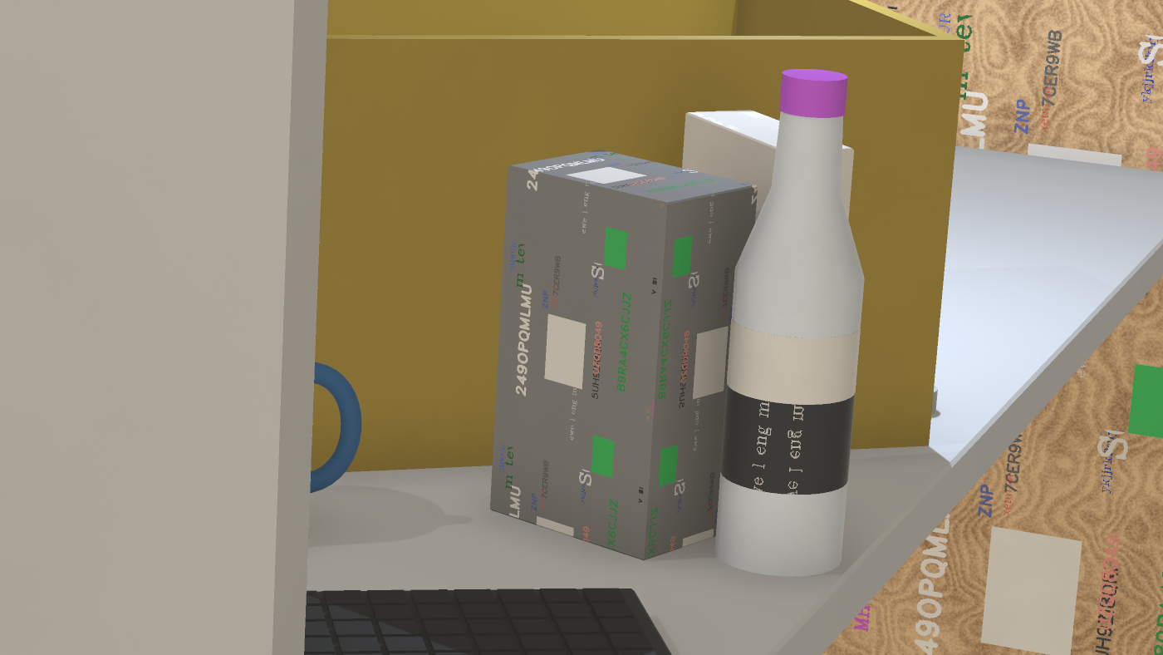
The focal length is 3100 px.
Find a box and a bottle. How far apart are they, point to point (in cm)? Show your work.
Box: at (615, 348), depth ≈ 144.0 cm
Bottle: at (793, 351), depth ≈ 141.3 cm
Offset in the image plane ≈ 8.1 cm
Depth offset = 144.0 - 141.3 = 2.7 cm
Total distance = √(offset in the image plane² + depth offset²) = √(8.1² + 2.7²) = 8.5 cm
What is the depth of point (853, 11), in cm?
171.1
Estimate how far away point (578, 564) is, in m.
1.44
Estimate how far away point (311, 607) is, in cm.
131.5
